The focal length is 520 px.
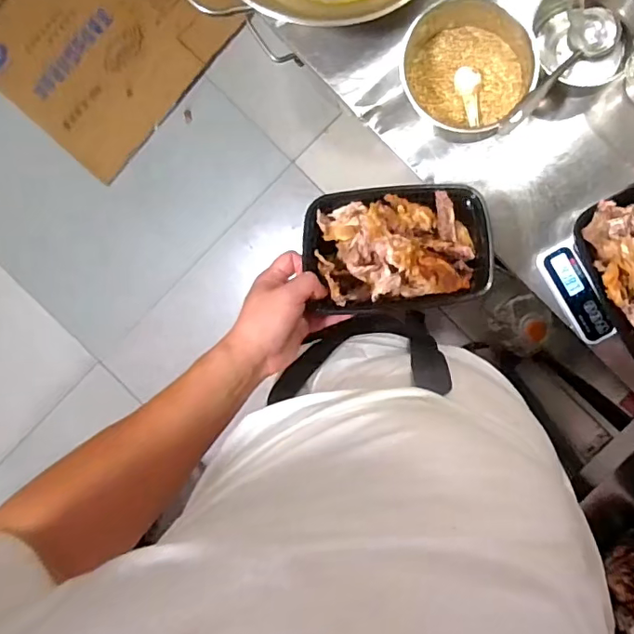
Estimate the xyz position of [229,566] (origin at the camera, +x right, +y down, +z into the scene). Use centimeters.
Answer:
(-3.5, 10.9, 25.6)

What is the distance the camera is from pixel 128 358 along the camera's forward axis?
1.575 meters

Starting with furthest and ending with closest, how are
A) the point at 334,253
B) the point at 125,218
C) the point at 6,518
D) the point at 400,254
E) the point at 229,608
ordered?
the point at 125,218
the point at 334,253
the point at 400,254
the point at 6,518
the point at 229,608

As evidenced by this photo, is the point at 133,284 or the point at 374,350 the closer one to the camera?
the point at 374,350

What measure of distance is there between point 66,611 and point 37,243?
153.9cm

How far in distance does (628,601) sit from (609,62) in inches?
26.88

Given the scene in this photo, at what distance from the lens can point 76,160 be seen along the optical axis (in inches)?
62.85

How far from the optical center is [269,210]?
147.3 cm

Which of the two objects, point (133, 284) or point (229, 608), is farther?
point (133, 284)

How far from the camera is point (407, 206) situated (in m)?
0.575

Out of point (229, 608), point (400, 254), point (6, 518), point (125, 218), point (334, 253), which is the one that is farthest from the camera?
point (125, 218)

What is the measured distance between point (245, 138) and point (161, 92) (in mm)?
273

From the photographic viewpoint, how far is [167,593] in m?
0.247

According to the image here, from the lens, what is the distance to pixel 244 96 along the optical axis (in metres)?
1.436

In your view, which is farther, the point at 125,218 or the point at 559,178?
the point at 125,218

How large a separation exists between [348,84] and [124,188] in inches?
42.60

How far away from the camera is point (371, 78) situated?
65.3cm

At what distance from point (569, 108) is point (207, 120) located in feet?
3.668

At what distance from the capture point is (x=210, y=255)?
1523mm

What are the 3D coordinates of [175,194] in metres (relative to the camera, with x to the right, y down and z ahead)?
(-0.386, -0.364, 1.529)

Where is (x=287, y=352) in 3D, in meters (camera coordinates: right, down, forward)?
(-0.025, 0.033, 0.573)

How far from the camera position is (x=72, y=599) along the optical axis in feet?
0.885

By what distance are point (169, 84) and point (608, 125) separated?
125.6cm
